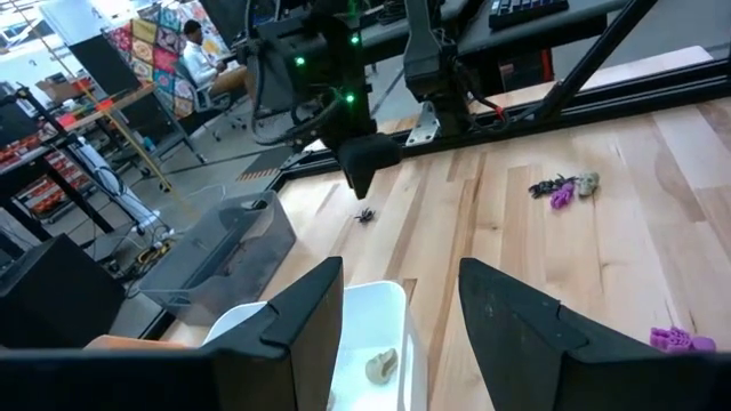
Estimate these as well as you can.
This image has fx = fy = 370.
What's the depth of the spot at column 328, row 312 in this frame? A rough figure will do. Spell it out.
eight centimetres
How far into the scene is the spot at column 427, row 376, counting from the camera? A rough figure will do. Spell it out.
thirty-one centimetres
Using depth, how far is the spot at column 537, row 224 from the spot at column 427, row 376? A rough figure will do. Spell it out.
twenty centimetres
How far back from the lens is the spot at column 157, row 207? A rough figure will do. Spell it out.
three hundred seventy-six centimetres
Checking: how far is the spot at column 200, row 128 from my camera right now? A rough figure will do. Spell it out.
five hundred fifty-eight centimetres
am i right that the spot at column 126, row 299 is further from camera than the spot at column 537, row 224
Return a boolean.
true
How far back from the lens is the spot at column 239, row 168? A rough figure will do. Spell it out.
three hundred sixty-nine centimetres
